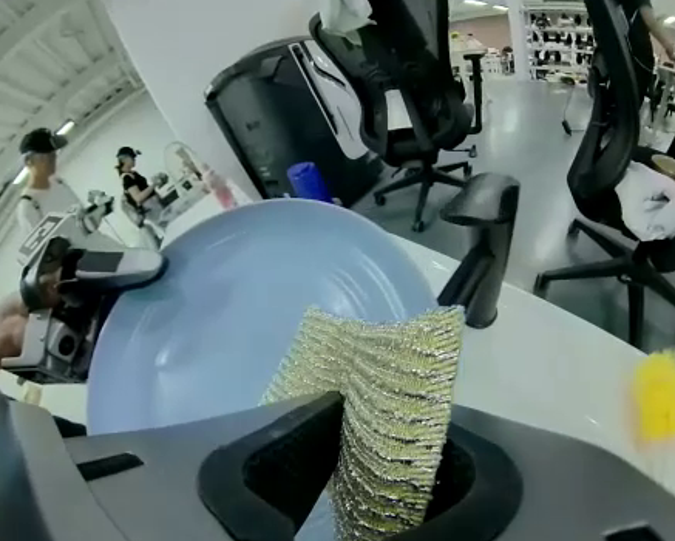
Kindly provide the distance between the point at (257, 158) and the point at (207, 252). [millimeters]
1387
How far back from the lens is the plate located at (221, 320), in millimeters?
184
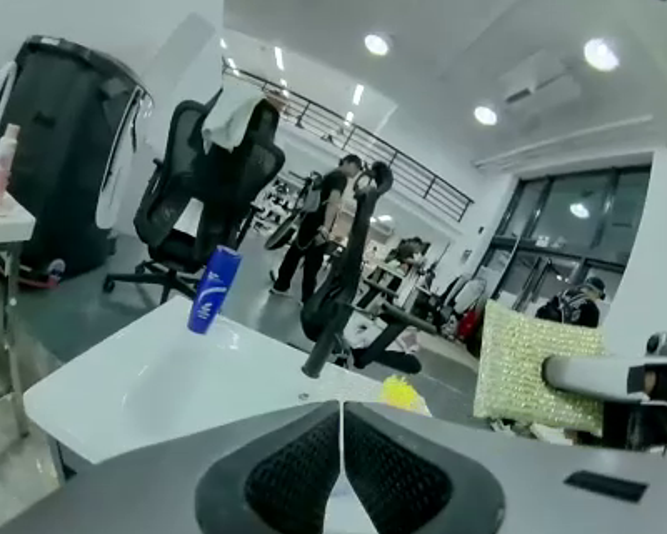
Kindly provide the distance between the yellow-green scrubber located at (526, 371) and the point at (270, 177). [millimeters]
1166
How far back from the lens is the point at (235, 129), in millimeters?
876
